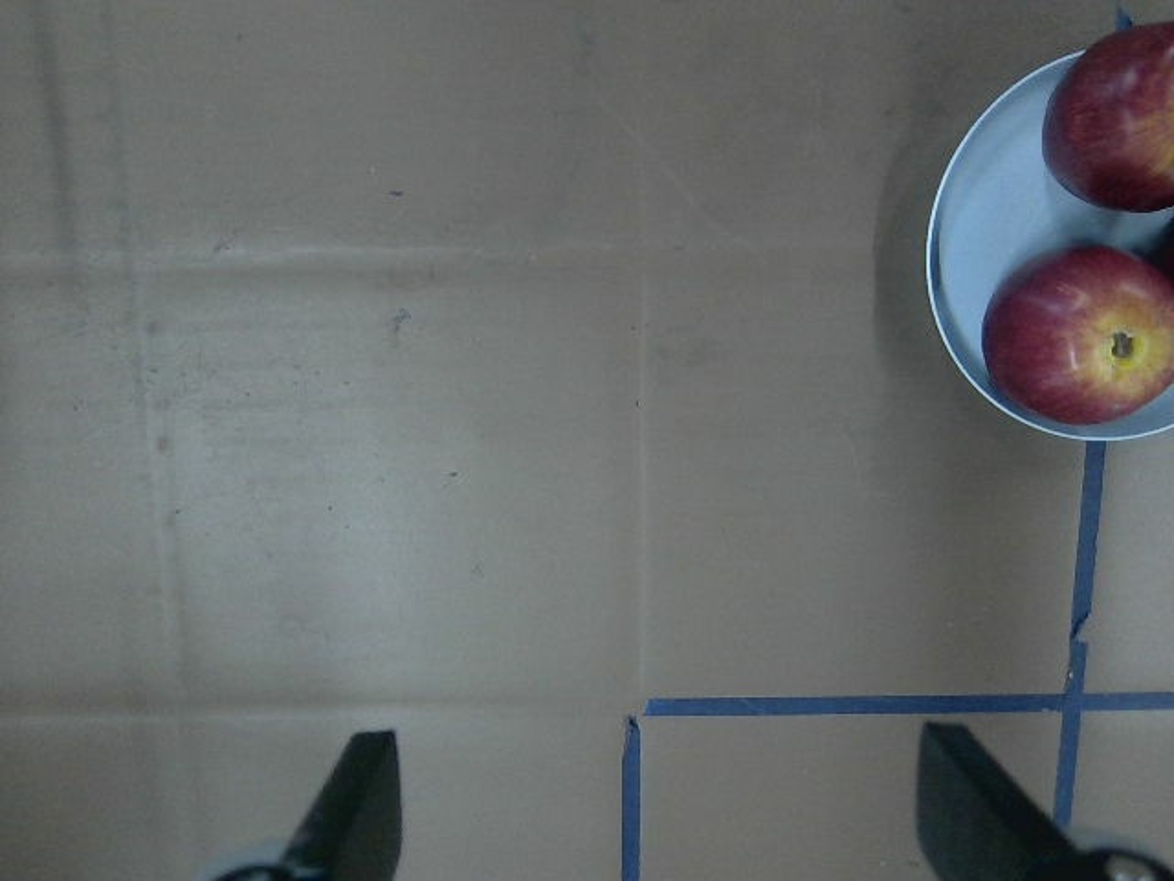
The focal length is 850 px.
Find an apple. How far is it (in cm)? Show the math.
Position in the image: (1077, 325)
Edges: (1077, 246), (1077, 424)
Span in pixels = 424 - 246 = 178 px
Real span ~ 7.7 cm
Depth = focal length * real span / span in pixels = 850 * 7.7 / 178 = 36.8 cm
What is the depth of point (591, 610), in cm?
44.6
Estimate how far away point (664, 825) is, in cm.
46.4
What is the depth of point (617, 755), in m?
0.458
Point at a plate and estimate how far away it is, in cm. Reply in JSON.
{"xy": [1000, 211], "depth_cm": 41.0}
